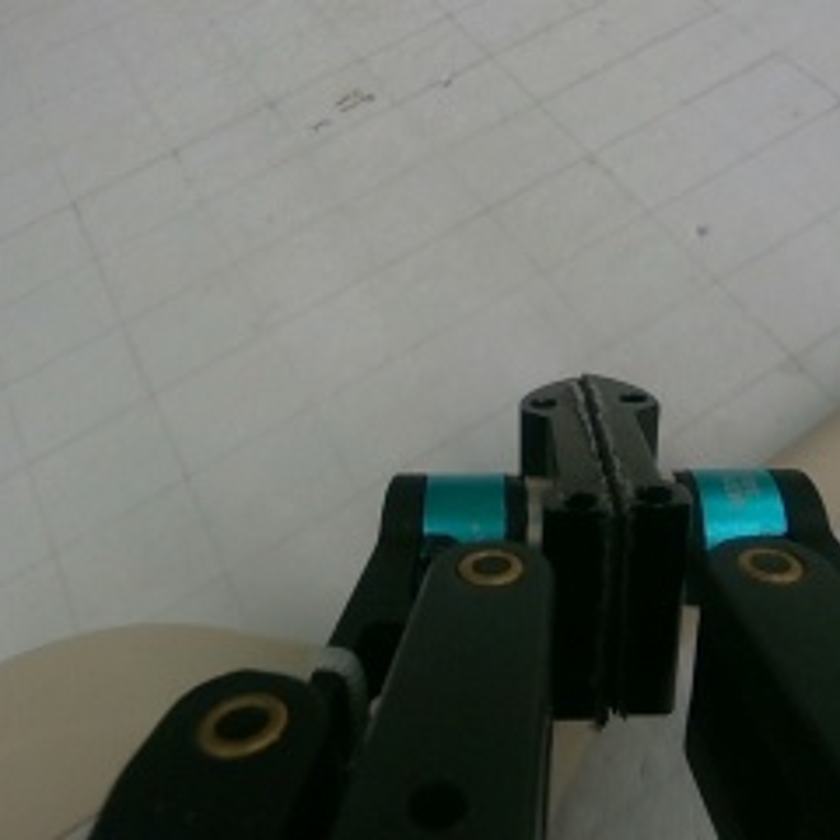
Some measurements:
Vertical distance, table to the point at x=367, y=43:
0.0 centimetres
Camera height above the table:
10.8 centimetres
